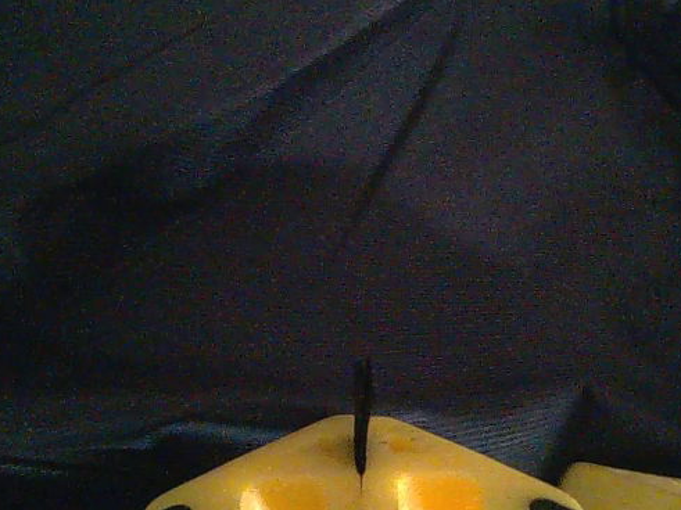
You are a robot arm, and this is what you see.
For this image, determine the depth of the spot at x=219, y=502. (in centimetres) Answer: It's 6.6 centimetres away.
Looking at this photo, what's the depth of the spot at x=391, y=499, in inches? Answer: 2.6 inches, roughly.
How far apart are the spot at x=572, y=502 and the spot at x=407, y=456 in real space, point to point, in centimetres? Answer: It comes to 2.2 centimetres.
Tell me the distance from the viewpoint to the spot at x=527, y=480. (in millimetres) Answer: 69 millimetres, roughly.
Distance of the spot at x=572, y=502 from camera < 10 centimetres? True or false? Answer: true
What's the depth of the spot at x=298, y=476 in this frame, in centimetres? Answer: Roughly 7.2 centimetres from the viewpoint.
